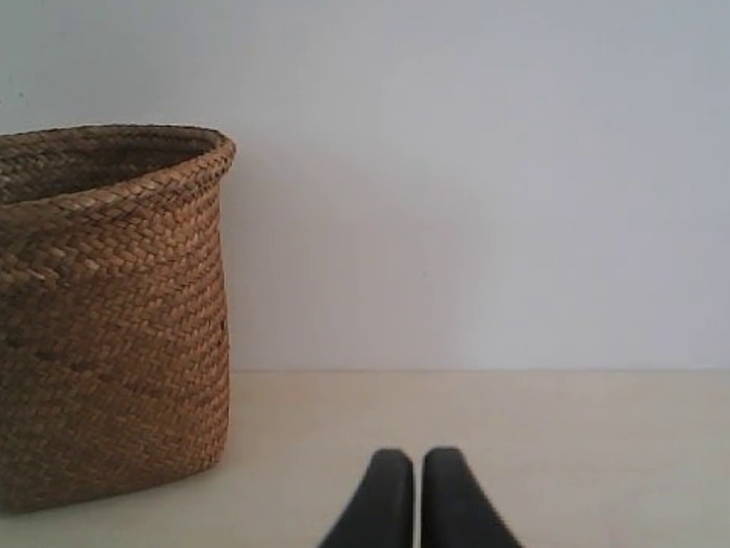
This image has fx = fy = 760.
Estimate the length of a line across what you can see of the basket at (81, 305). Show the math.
True size: about 29.7 cm
Edges: (85, 127), (85, 500)
Size in the image = 500 - 127 = 373 px
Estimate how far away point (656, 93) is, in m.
0.612
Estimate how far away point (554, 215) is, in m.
0.661
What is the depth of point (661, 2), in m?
0.581
